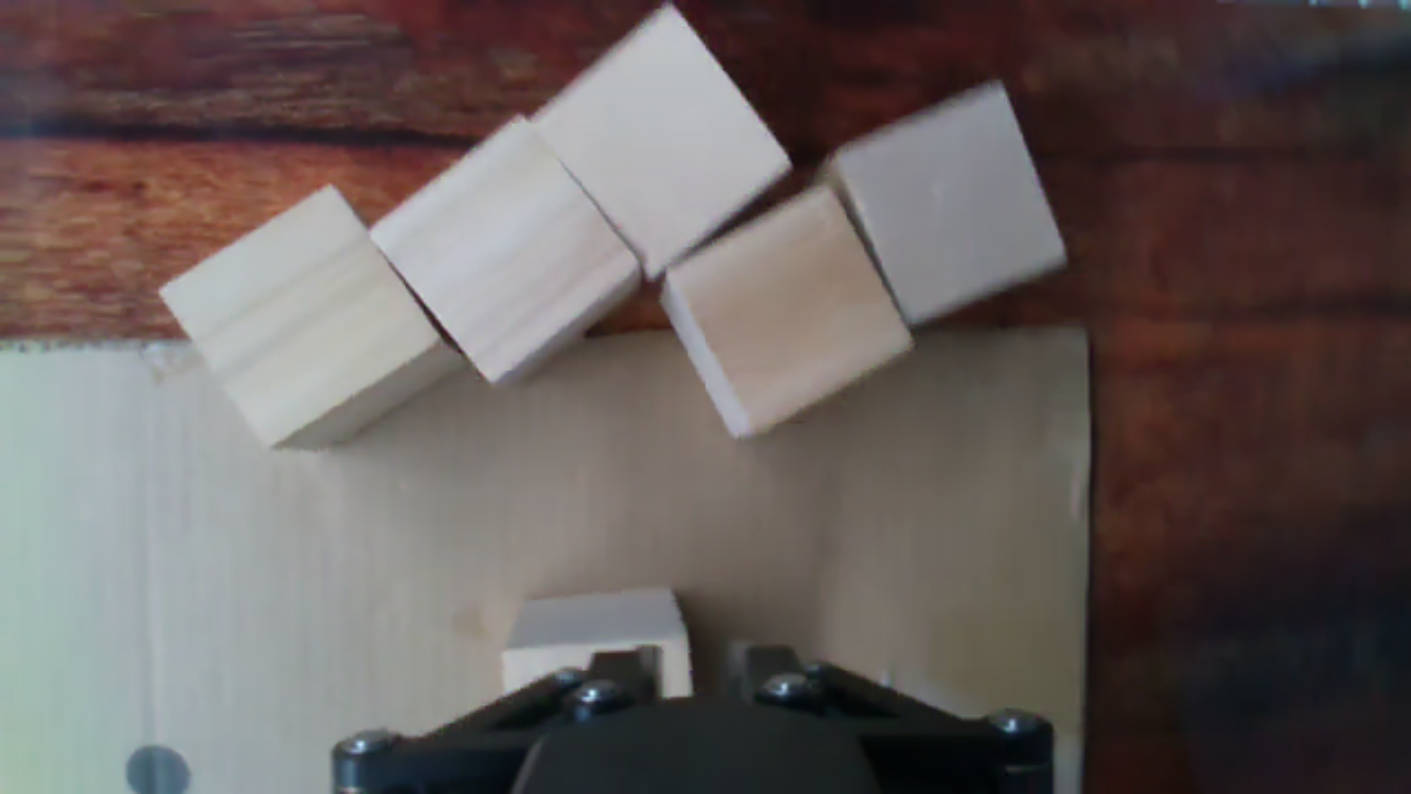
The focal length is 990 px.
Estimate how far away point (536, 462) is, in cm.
37.1
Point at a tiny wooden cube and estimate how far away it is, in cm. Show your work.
Pixel: (296, 309)
Endpoints: (223, 385), (394, 271)
Span in the image = √((394 − 223)² + (385 − 271)²) = 206 px
Real span ≈ 6.0 cm
Depth = focal length × real span ÷ span in the image = 990 × 6.0 ÷ 206 = 28.8 cm
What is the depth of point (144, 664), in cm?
36.0
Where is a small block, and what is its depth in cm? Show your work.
Pixel: (785, 320)
Endpoints: (737, 229), (827, 396)
Span in the image = √((827 − 737)² + (396 − 229)²) = 190 px
Real span ≈ 6.1 cm
Depth = focal length × real span ÷ span in the image = 990 × 6.1 ÷ 190 = 31.8 cm
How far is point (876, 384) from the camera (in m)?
0.38
